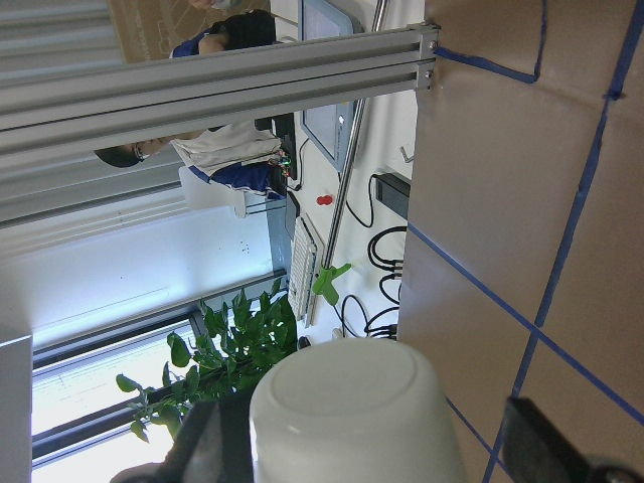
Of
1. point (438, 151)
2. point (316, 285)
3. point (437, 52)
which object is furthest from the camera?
point (316, 285)

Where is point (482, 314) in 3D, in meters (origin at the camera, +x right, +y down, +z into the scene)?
(0.196, 0.090, 0.579)

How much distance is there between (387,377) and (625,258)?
34.9cm

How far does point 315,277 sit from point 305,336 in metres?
0.376

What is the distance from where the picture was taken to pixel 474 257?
1.846 ft

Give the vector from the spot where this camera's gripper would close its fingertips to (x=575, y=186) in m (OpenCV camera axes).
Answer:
(0.209, -0.106, 0.251)

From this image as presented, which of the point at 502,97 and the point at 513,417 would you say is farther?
the point at 502,97

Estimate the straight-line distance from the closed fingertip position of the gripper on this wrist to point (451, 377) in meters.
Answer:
0.574

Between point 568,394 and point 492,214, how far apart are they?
20.4 cm

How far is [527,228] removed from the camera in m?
0.474

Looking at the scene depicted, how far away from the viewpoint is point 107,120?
0.393 m

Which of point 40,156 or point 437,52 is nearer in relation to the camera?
point 40,156

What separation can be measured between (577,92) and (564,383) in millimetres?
295

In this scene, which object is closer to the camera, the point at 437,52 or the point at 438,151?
the point at 437,52

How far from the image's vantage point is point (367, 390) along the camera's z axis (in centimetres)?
12.3

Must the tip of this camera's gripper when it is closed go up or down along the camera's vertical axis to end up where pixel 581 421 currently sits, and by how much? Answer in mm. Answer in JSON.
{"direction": "down", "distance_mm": 128}

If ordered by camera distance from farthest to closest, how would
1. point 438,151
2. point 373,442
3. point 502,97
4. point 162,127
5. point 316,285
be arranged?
point 316,285
point 438,151
point 502,97
point 162,127
point 373,442

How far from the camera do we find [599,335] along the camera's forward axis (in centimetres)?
43.2

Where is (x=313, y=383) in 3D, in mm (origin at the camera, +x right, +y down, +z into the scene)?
(-3, 39, 130)

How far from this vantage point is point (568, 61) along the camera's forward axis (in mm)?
384

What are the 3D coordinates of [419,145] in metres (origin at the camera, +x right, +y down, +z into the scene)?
(0.121, -0.123, 0.598)

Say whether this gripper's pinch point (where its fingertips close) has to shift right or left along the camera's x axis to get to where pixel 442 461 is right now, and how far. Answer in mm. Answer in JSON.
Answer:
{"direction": "right", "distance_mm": 19}

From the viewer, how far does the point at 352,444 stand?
4.46 inches

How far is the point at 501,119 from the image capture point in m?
0.465

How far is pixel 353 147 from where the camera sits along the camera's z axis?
815 millimetres

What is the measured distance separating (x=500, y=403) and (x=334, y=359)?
0.537m

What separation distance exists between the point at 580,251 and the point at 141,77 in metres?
0.415
